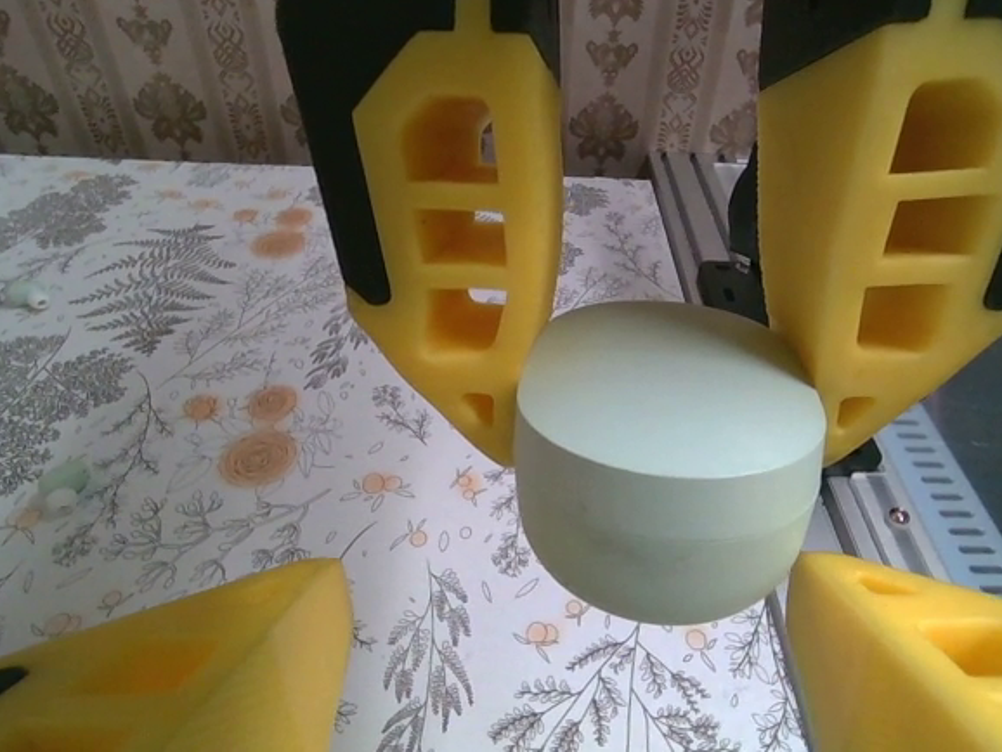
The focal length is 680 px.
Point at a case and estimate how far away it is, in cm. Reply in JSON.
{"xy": [671, 460], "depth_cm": 7.2}
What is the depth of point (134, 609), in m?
0.290
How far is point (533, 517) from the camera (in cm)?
8.4
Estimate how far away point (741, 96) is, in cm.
64.8
